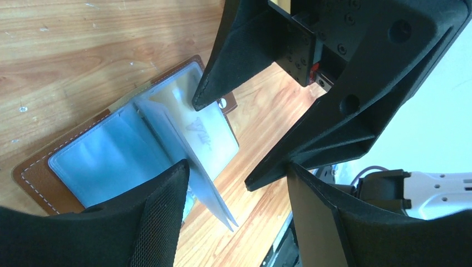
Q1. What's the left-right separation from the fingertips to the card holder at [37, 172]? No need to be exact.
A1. left 0.09 metres

